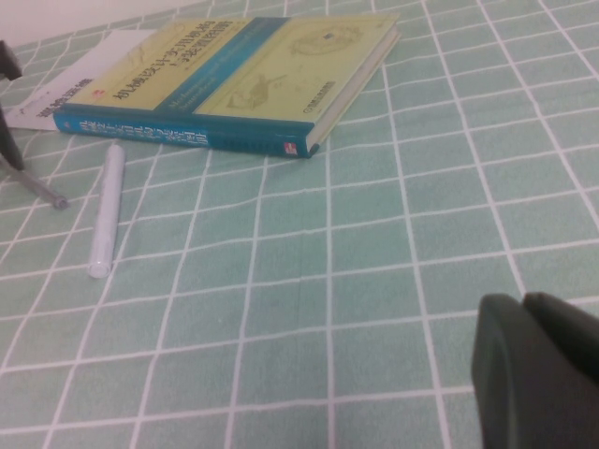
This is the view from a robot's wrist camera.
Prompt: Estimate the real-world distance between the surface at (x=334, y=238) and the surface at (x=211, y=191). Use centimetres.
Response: 10.9

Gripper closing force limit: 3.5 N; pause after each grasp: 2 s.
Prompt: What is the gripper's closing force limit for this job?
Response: The gripper's closing force limit is 3.5 N.

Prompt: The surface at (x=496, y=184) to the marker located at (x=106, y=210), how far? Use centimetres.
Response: 25.7

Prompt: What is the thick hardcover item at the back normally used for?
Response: Reading

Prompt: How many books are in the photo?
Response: Just one

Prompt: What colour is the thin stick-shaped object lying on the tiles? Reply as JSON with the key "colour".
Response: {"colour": "white"}

